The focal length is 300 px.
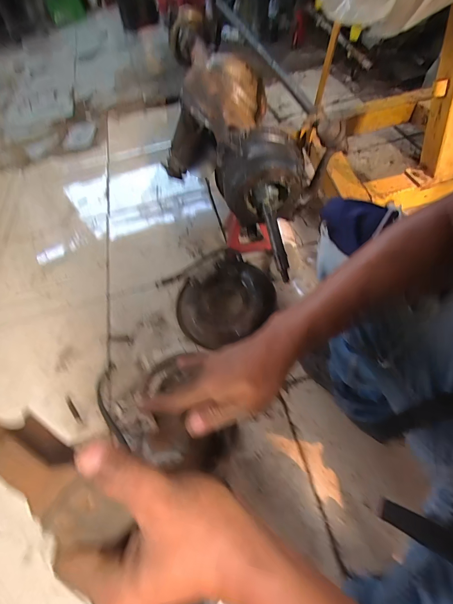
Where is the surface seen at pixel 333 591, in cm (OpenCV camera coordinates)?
(6.4, 17.3, 18.1)

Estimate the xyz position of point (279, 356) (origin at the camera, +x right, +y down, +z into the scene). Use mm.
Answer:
(51, 52, 291)

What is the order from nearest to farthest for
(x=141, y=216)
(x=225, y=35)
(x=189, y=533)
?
(x=189, y=533), (x=141, y=216), (x=225, y=35)

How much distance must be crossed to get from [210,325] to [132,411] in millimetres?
279

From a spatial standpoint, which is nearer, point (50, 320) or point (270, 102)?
point (50, 320)

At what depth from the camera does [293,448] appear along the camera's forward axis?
645mm

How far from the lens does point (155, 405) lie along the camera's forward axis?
11.57 inches

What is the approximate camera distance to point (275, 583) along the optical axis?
0.168 m

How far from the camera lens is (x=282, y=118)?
1434 millimetres

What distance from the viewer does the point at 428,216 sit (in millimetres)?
293

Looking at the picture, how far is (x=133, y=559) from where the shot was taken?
16.5 centimetres

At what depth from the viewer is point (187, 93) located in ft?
2.565

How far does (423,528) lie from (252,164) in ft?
1.921

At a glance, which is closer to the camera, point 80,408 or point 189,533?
point 189,533

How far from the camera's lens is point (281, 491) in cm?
60.4

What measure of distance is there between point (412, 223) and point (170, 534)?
1.055 ft

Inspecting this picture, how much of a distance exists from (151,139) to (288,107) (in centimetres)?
77.6

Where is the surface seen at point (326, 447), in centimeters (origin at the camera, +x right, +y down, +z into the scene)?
(21.0, 30.5, 63.7)

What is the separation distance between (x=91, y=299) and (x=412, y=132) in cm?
132.7

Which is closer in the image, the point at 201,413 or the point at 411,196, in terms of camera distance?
the point at 201,413

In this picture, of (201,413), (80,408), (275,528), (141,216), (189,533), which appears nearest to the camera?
(189,533)

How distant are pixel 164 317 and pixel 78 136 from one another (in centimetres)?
111.6

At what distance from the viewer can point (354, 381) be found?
1.756 feet
